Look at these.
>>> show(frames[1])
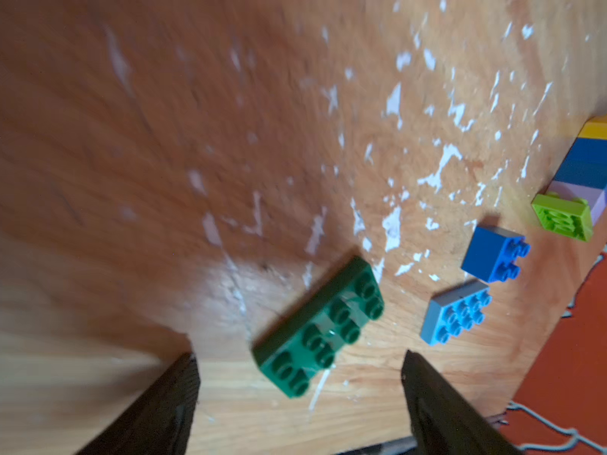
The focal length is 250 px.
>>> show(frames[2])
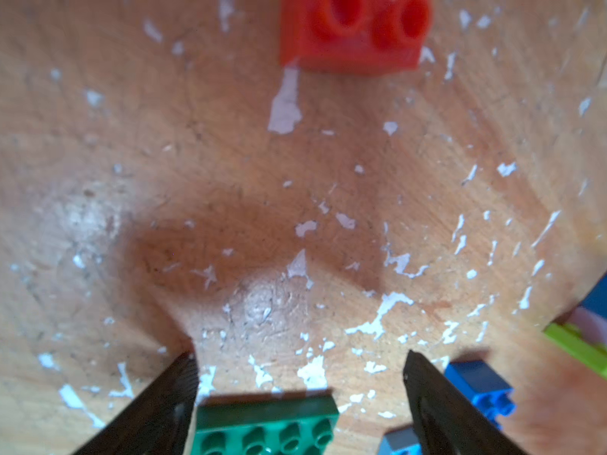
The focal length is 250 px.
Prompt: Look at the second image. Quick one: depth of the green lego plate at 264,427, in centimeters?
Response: ~11.0 centimeters.

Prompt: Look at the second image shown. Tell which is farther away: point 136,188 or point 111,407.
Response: Point 111,407.

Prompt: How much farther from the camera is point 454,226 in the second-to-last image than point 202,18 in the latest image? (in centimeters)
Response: 10.7 centimeters.

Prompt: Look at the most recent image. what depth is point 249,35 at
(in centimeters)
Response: ~6.5 centimeters.

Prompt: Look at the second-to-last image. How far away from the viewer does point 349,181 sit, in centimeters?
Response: ~10.8 centimeters.

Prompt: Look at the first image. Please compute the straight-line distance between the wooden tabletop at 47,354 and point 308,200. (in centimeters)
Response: ~9.2 centimeters.

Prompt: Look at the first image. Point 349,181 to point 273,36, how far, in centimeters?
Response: ~5.7 centimeters.

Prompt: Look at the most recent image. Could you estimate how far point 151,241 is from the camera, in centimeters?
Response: ~7.6 centimeters.

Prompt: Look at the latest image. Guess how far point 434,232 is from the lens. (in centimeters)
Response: ~11.4 centimeters.

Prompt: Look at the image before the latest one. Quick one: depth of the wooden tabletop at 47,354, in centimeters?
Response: ~7.2 centimeters.

